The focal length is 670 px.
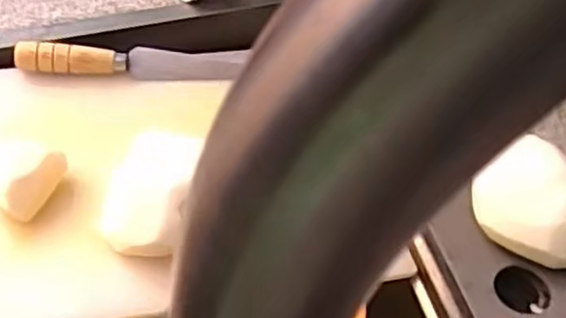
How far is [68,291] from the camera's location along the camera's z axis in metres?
0.456

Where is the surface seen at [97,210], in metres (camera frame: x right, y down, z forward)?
(-0.140, 0.038, 0.496)

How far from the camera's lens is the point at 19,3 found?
631mm

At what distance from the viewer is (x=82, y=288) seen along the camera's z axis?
0.458 meters

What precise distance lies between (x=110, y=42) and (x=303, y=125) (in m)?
0.559

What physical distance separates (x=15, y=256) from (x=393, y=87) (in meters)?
0.455

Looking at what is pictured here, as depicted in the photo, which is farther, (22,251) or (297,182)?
(22,251)

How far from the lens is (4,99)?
0.562m

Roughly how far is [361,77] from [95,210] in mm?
454

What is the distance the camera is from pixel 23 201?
48.2 centimetres

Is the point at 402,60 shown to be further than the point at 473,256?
No

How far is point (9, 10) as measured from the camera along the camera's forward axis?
24.67 inches

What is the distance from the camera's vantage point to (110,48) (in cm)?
59.5

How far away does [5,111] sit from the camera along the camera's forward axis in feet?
1.795

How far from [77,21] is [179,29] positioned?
9.7 cm

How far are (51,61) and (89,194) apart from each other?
0.148m

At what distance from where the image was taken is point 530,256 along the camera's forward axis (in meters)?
0.440

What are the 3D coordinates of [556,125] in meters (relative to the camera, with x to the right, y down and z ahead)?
(0.194, -0.024, 0.502)

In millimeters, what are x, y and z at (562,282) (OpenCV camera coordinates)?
(181, 80, 458)

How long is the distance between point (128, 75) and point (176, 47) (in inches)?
2.01
